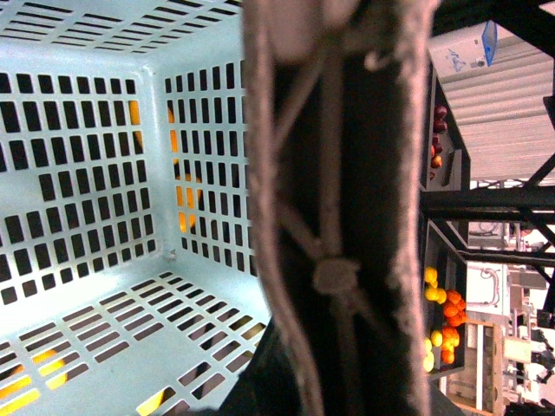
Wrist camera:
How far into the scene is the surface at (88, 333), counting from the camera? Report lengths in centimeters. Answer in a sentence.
The surface at (88, 333) appears at a camera distance of 26 centimeters.
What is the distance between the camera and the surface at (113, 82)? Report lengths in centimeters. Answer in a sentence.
Seen from the camera, the surface at (113, 82) lies at a depth of 29 centimeters.
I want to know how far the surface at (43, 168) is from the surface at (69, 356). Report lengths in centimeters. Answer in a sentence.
The actual distance between the surface at (43, 168) and the surface at (69, 356) is close to 14 centimeters.
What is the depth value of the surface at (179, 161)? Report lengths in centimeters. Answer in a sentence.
The distance from the camera to the surface at (179, 161) is 32 centimeters.
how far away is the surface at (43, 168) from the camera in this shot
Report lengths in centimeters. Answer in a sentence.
Seen from the camera, the surface at (43, 168) lies at a depth of 26 centimeters.
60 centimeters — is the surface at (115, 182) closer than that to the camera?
Yes
